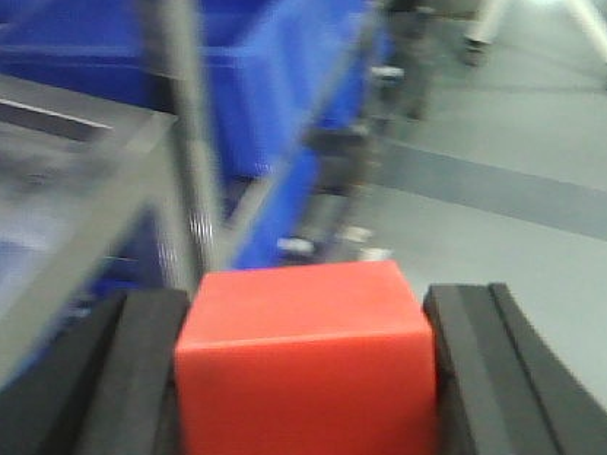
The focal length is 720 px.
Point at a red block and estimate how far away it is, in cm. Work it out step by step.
Pixel: (296, 411)
Edges: (180, 406), (435, 396)
Apparent size = √((435 - 180)² + (406 - 396)²) = 255 px
True size ≈ 3.4 cm
Distance from the camera = focal length · true size / apparent size = 720 · 3.4 / 255 = 9.6 cm
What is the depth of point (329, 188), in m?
1.490
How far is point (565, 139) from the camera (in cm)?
209.6
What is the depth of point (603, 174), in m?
1.968
